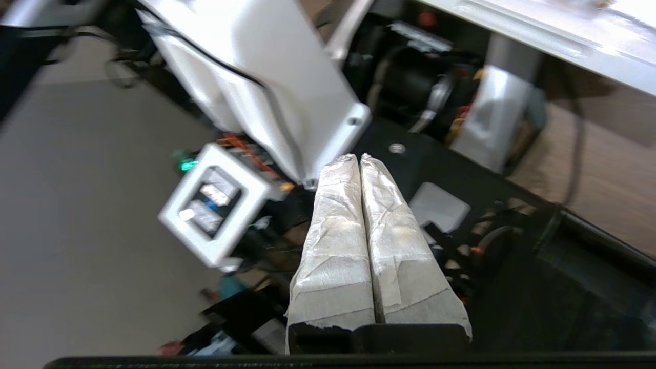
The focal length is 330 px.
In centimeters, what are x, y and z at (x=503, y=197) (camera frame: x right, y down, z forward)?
(19.4, 1.7, 37.1)

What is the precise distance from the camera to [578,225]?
24.4cm

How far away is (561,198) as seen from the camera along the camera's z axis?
91.8 cm

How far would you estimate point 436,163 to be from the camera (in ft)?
1.327

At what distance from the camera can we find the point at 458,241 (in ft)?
1.247

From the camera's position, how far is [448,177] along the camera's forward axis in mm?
396

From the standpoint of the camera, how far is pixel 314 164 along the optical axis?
1.491 ft

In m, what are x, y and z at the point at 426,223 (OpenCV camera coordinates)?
(0.116, 0.049, 0.398)

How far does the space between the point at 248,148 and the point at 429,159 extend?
248 mm

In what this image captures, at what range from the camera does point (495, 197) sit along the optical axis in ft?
1.226

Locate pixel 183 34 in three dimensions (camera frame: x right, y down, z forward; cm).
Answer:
(-12.5, -12.7, 28.2)

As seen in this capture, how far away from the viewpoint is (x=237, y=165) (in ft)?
1.552

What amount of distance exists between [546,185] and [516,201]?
2.298 ft

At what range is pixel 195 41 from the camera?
0.907 ft
